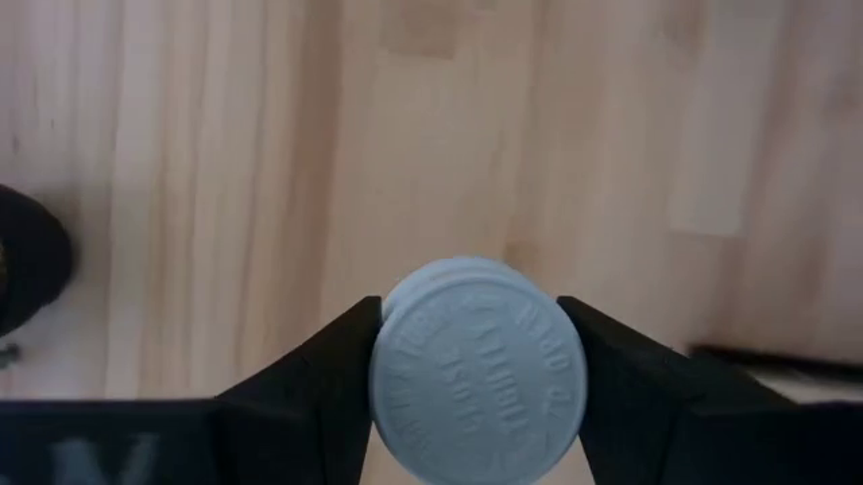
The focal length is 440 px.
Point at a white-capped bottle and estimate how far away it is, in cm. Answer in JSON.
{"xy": [480, 371], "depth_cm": 8.5}
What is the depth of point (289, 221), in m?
0.272
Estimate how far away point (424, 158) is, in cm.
26.3
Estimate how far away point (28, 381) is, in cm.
29.3
